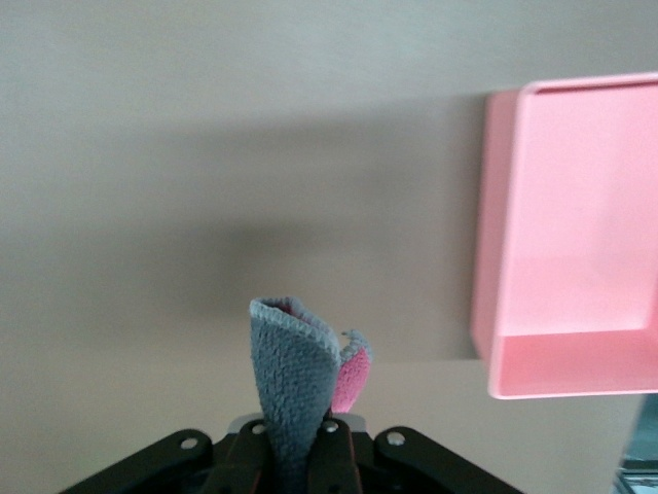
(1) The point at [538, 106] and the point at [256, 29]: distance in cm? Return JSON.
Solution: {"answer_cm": 29.5}
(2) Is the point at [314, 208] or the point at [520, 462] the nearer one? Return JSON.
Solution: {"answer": "point at [314, 208]"}
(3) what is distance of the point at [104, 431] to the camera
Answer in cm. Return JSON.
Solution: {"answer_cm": 60.1}
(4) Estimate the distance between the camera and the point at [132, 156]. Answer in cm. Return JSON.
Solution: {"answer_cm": 43.7}
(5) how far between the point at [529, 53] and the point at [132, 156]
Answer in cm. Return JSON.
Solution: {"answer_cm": 42.9}
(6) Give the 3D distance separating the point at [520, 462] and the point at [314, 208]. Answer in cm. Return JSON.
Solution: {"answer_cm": 51.1}
